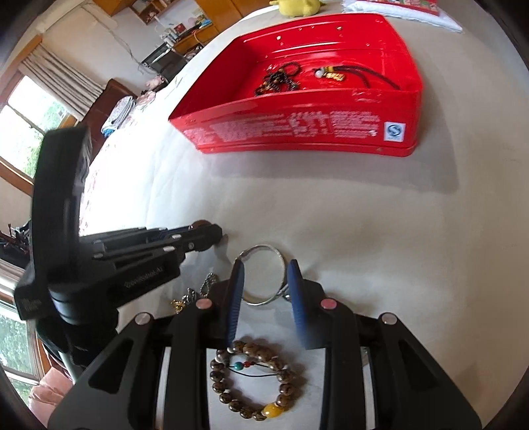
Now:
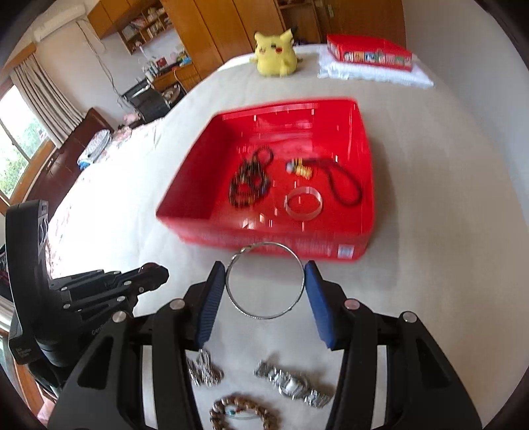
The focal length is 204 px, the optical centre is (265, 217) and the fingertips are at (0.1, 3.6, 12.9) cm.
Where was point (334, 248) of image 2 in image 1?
[379, 129]
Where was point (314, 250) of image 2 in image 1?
[354, 135]
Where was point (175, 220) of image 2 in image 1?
[191, 123]
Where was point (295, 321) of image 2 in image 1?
[334, 225]
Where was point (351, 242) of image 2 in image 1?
[401, 122]
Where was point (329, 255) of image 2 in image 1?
[373, 138]
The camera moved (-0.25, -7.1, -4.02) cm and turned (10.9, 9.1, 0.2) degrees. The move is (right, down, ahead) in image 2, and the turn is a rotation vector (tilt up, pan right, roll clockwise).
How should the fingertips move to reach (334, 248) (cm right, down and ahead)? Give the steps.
Same point in image 1: (379, 129)
Lens distortion: too large to triangulate
Depth ≈ 17.8 cm
Right of the camera ≈ 6.3 cm
Down from the camera ≈ 2.8 cm
Offset = (right, down, depth) − fingertips = (6.3, 2.8, 17.8) − (0.1, 3.6, 12.9) = (6.2, -0.8, 4.9) cm
If I closed now, would that point be between the fingertips? no
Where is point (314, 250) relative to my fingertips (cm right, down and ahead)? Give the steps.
Same point in image 1: (354, 135)
Lens distortion: too large to triangulate
Depth ≈ 19.2 cm
Right of the camera ≈ 4.8 cm
Down from the camera ≈ 3.2 cm
Offset = (right, down, depth) − fingertips = (4.8, 3.2, 19.2) − (0.1, 3.6, 12.9) = (4.7, -0.4, 6.3) cm
If I closed now, would that point be between the fingertips? no
